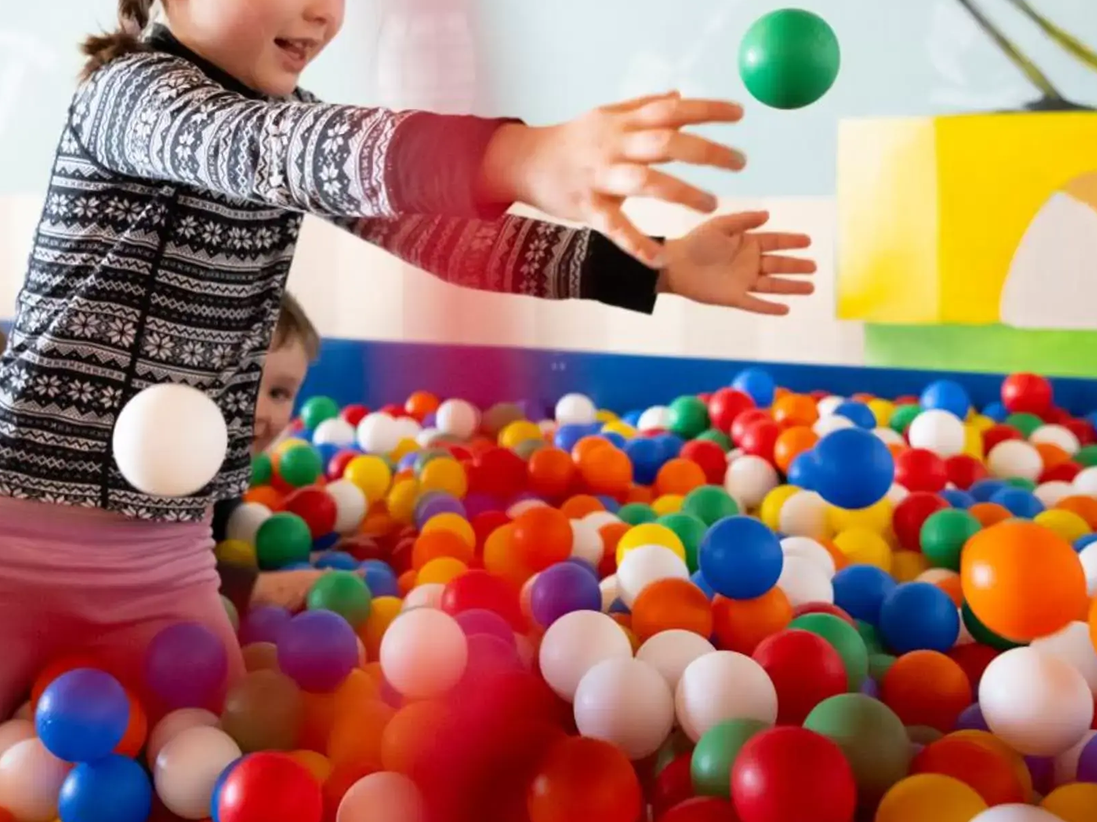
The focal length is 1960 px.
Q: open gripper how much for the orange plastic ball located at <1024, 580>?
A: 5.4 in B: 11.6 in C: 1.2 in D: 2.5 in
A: D: 2.5 in
